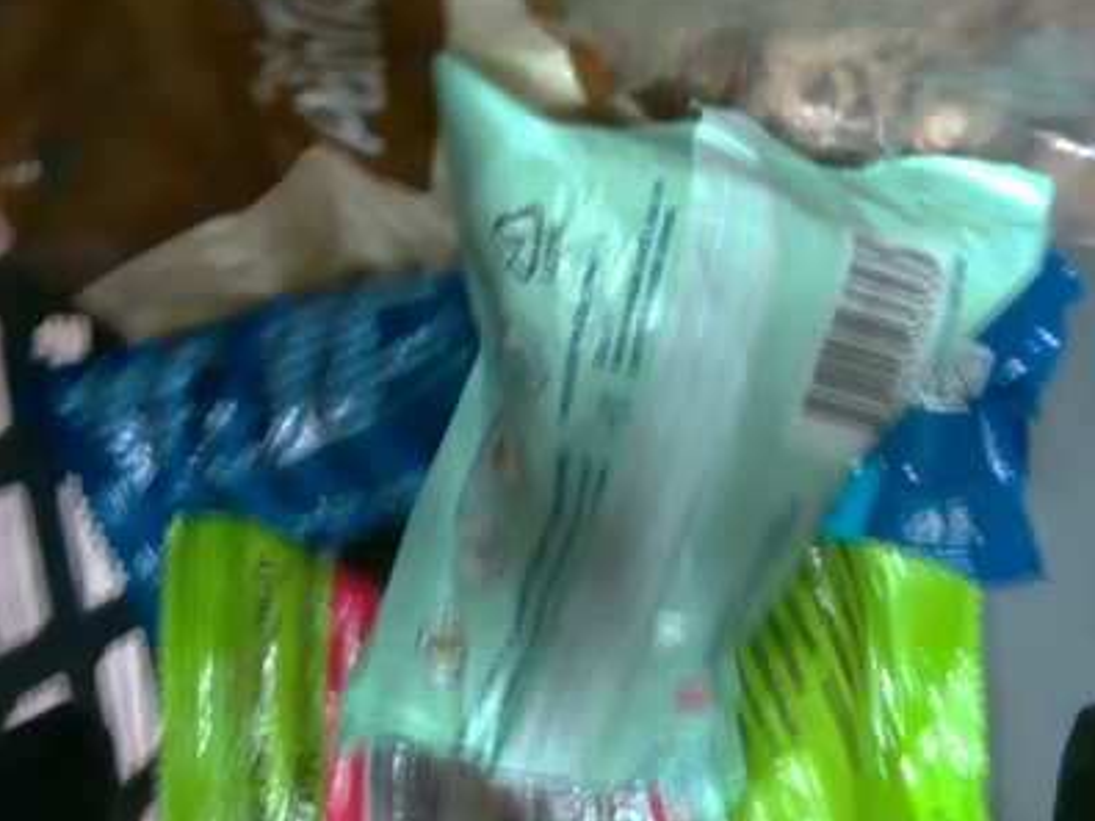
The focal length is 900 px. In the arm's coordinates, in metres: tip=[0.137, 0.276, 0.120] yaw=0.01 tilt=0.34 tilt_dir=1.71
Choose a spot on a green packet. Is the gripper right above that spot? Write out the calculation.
Green packet: at (725, 288)
Going straight down, the gripper lands at: (577, 632)
Gap right in the image ≈ 0.019 m
Gap up in the image ≈ 0.051 m
Image right, in the arm's axes = (cos(yaw), sin(yaw)) = (cos(0.01), sin(0.01)) = (1.000, 0.010)
Image up, in the arm's axes = (-sin(yaw), cos(yaw)) = (-0.010, 1.000)
Move = gap right × image right + gap up × image up = 0.019 × (1.000, 0.010) + 0.051 × (-0.010, 1.000) = (0.018, 0.051) m
Goal = tip + move = (0.137, 0.276) + (0.018, 0.051) = (0.155, 0.327) m
Length of the move = √(0.018² + 0.051²) = 0.054 m
Lined up (within 0.02 m)? 0.054 ≥ 0.02, so no
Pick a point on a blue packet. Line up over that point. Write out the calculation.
Blue packet: at (266, 418)
Going straight down, the gripper lands at: (577, 632)
Gap right in the image ≈ -0.057 m
Gap up in the image ≈ 0.029 m
Image right, in the arm's axes = (cos(yaw), sin(yaw)) = (cos(0.01), sin(0.01)) = (1.000, 0.010)
Image up, in the arm's axes = (-sin(yaw), cos(yaw)) = (-0.010, 1.000)
Move = gap right × image right + gap up × image up = -0.057 × (1.000, 0.010) + 0.029 × (-0.010, 1.000) = (-0.057, 0.028) m
Goal = tip + move = (0.137, 0.276) + (-0.057, 0.028) = (0.080, 0.304) m
Length of the move = √((-0.057)² + 0.028²) = 0.064 m
Lined up before moving (within 0.02 m)? 0.064 ≥ 0.02, so no
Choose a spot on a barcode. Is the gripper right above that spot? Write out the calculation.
Barcode: at (880, 330)
Going straight down, the gripper lands at: (577, 632)
Gap right in the image ≈ 0.040 m
Gap up in the image ≈ 0.046 m
Image right, in the arm's axes = (cos(yaw), sin(yaw)) = (cos(0.01), sin(0.01)) = (1.000, 0.010)
Image up, in the arm's axes = (-sin(yaw), cos(yaw)) = (-0.010, 1.000)
Move = gap right × image right + gap up × image up = 0.040 × (1.000, 0.010) + 0.046 × (-0.010, 1.000) = (0.040, 0.046) m
Goal = tip + move = (0.137, 0.276) + (0.040, 0.046) = (0.177, 0.322) m
Length of the move = √(0.040² + 0.046²) = 0.061 m
Lined up (within 0.02 m)? 0.061 ≥ 0.02, so no
